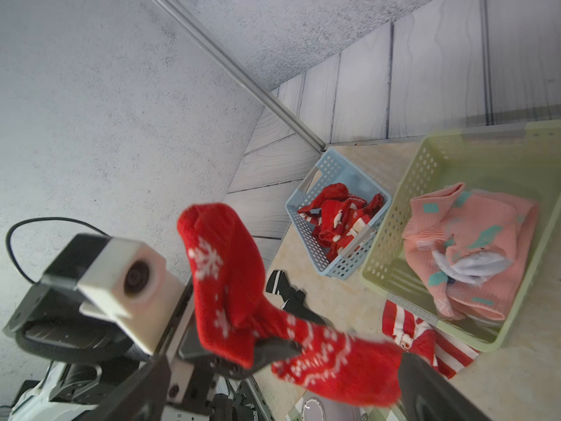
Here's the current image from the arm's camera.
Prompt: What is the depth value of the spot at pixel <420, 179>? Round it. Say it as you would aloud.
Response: Forty-four centimetres.

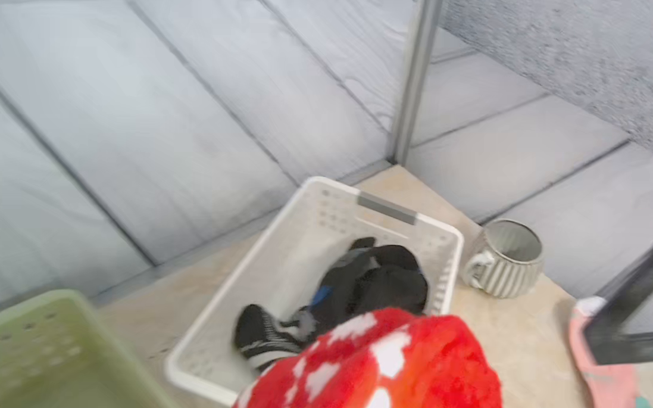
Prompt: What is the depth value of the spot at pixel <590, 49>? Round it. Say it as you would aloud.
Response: Forty-nine centimetres.

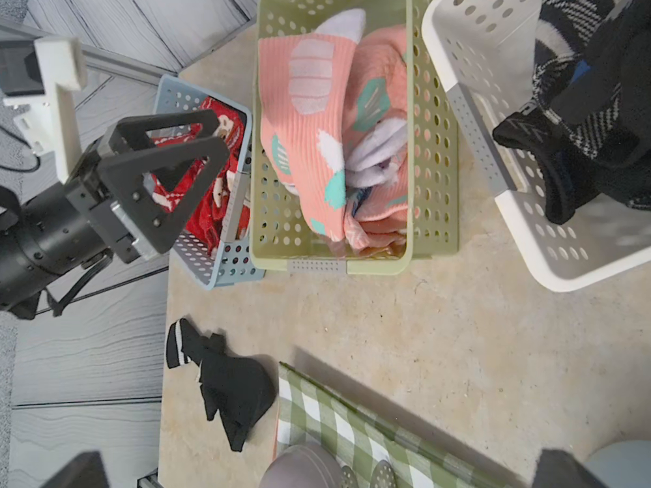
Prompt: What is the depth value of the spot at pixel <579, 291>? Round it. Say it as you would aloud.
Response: Thirty-one centimetres.

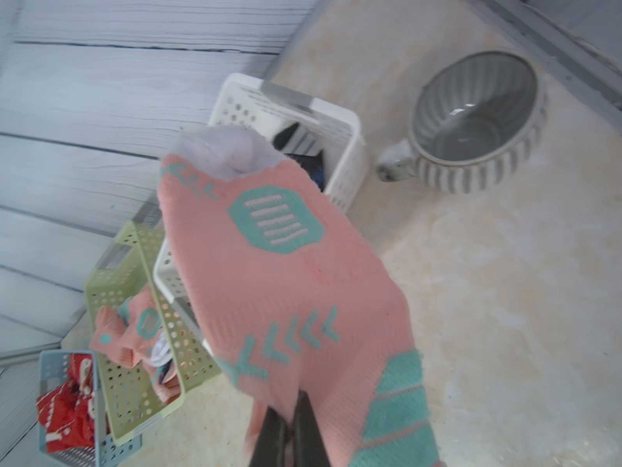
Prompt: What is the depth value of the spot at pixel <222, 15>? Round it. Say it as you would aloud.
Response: Thirty-four centimetres.

